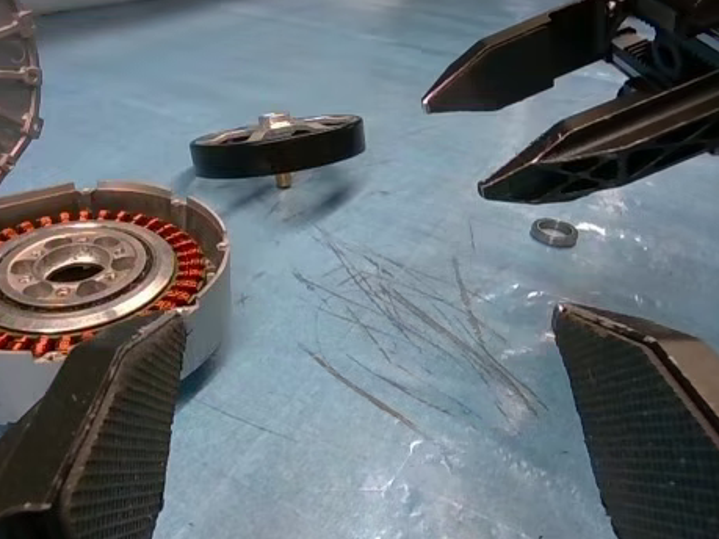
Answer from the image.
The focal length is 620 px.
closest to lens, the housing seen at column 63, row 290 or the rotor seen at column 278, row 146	The housing
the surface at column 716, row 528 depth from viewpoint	67 mm
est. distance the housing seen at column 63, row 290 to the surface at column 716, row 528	163 mm
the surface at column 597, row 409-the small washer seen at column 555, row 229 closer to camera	The surface at column 597, row 409
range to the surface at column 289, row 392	202 mm
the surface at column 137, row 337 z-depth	85 mm
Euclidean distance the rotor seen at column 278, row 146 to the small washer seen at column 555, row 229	139 mm
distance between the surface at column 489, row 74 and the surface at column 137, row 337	181 mm
